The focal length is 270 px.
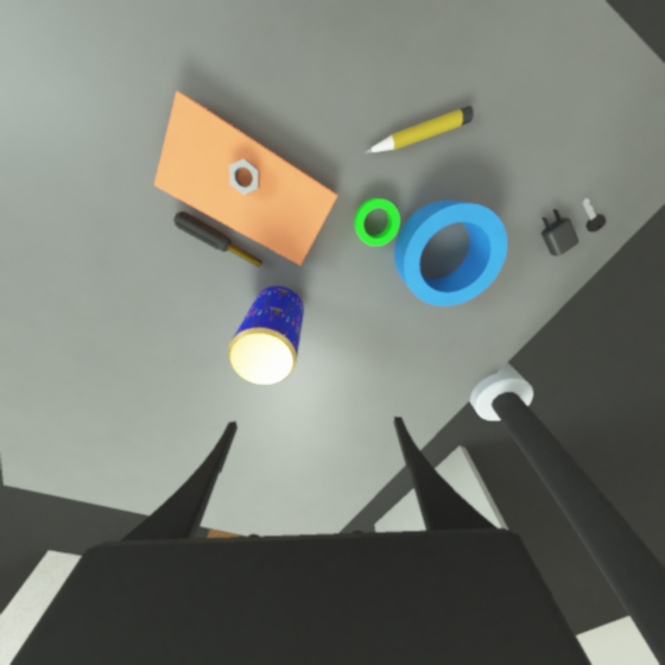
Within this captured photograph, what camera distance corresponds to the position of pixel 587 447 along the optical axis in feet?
4.828

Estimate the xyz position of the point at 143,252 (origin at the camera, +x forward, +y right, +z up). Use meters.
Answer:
(0.328, -0.228, 0.096)

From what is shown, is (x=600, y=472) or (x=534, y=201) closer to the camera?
(x=534, y=201)

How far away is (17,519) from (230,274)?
2.526 metres

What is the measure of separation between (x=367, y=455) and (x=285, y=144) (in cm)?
50.7

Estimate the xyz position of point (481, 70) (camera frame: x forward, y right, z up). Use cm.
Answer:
(25.6, 14.0, 24.6)

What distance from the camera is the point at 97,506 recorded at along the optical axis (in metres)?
1.614

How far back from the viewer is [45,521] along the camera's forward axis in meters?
1.679

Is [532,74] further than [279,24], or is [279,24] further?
[532,74]

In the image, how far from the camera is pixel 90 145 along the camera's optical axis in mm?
276

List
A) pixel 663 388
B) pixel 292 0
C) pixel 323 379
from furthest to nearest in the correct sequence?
1. pixel 663 388
2. pixel 323 379
3. pixel 292 0

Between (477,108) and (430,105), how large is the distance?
0.157 ft

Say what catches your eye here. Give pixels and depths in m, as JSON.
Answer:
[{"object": "box", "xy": [208, 185], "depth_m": 0.270}, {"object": "screwdriver", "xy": [210, 236], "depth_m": 0.304}, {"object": "marker", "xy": [425, 130], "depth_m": 0.266}, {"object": "can", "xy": [268, 336], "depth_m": 0.250}, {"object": "plug", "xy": [559, 234], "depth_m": 0.314}, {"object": "nut", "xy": [235, 176], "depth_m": 0.259}]

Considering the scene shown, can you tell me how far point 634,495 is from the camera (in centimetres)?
171.9

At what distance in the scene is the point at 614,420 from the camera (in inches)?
54.20

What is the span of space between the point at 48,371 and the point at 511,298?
2.224 feet

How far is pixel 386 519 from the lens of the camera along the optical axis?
1710mm

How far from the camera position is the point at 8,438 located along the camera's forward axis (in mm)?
475
